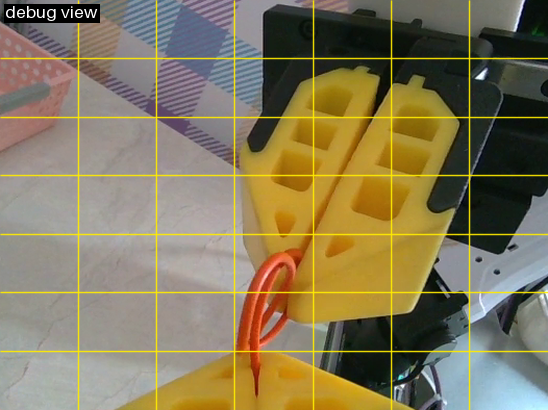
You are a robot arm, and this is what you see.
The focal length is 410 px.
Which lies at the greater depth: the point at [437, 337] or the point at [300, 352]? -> The point at [300, 352]
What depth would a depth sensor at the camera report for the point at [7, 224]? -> 38.8 centimetres
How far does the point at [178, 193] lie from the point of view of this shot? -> 55.5 centimetres
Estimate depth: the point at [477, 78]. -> 11.2 centimetres
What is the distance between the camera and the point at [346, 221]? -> 9.1 centimetres
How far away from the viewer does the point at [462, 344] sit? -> 60.9 centimetres
